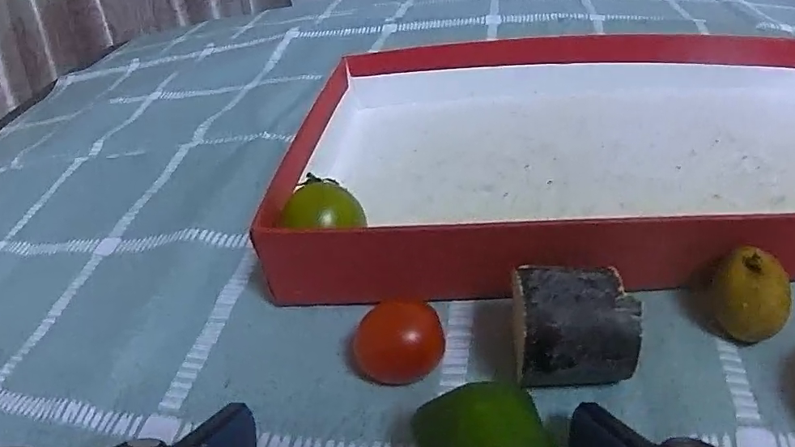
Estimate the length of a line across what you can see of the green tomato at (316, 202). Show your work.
Physical size ≈ 2.6 cm
Opposite edges: (286, 202), (359, 202)
Apparent size = 359 - 286 = 73 px
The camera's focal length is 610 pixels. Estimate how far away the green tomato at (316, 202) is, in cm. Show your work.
Distance from the camera = focal length × physical size / apparent size = 610 × 2.6 / 73 = 21.7 cm
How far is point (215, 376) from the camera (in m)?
0.192
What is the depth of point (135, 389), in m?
0.190
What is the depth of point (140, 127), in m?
0.394
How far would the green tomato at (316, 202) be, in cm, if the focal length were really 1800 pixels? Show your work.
Distance from the camera = focal length × physical size / apparent size = 1800 × 2.6 / 73 = 64.1 cm
